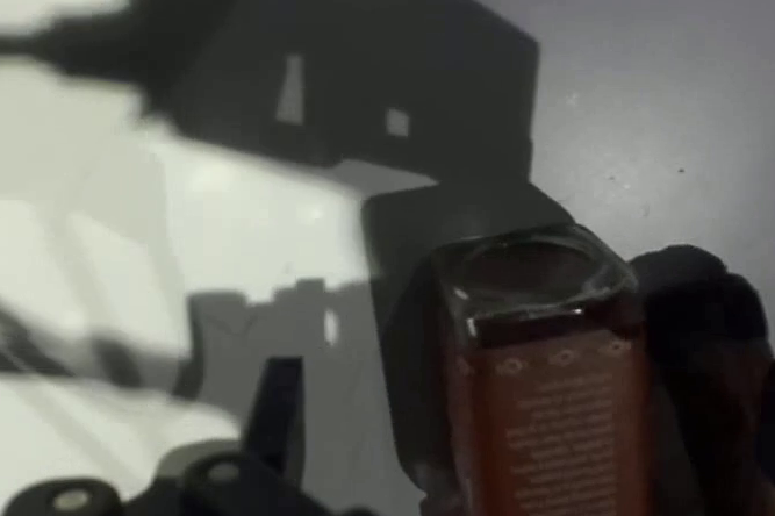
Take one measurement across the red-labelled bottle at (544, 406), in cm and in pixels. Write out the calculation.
True size ≈ 4.7 cm
Edges: (447, 421), (649, 390)
Apparent size = √((649 − 447)² + (421 − 390)²) = 204 px
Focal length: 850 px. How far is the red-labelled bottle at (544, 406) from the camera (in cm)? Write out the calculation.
Depth = focal length × true size / apparent size = 850 × 4.7 / 204 = 19.6 cm
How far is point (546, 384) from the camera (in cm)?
18.9
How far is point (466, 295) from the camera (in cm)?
19.5
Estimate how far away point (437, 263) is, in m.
0.213
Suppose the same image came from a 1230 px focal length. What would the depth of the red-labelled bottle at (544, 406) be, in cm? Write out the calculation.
Depth = focal length × true size / apparent size = 1230 × 4.7 / 204 = 28.3 cm
